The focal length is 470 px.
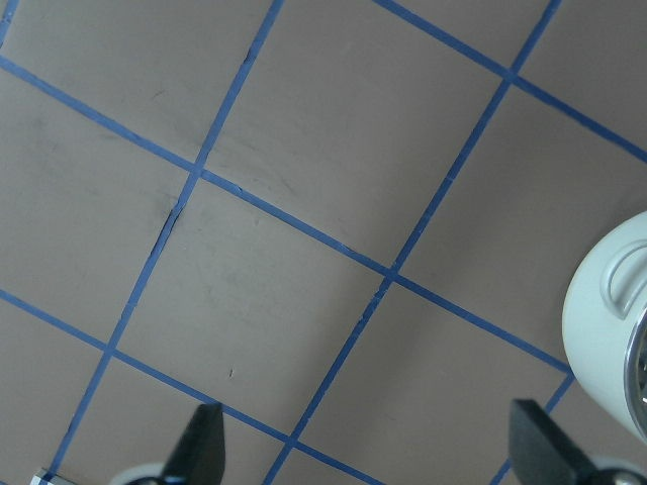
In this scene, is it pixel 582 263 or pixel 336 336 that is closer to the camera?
pixel 582 263

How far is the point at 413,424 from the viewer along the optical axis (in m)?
0.55

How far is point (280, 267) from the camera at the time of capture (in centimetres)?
52.0

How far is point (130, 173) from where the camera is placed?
0.51 meters

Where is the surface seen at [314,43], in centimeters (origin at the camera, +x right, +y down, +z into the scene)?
(-1.3, -20.0, 47.3)

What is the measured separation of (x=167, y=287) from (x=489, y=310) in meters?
0.36

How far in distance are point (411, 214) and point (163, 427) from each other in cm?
38.9

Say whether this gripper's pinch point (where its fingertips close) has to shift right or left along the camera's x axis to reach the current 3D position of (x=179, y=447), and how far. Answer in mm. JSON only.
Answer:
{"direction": "left", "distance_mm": 50}

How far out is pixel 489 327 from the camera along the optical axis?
0.53 m

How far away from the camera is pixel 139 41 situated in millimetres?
479

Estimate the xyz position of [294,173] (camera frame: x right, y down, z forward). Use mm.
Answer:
(-36, -73, 499)

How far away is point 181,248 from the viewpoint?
1.705 feet

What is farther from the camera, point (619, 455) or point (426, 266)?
point (619, 455)

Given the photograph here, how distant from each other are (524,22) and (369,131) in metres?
0.18

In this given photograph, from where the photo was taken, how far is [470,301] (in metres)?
0.52

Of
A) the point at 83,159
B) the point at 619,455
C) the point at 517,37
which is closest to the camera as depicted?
the point at 517,37

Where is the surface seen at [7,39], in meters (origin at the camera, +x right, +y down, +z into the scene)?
(-0.333, -0.210, 0.483)

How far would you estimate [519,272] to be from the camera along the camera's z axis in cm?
51.2

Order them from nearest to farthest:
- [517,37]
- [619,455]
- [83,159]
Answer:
1. [517,37]
2. [83,159]
3. [619,455]

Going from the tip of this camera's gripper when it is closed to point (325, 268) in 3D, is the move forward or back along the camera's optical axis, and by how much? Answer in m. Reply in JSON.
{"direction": "forward", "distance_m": 0.358}

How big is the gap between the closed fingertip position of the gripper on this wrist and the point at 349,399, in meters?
0.41

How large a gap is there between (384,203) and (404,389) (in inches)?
8.62

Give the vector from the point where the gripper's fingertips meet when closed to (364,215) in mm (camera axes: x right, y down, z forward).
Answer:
(28, -87, 345)

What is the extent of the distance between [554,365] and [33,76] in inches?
25.59

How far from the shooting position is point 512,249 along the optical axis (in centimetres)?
50.7

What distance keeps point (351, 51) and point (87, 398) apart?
501 millimetres
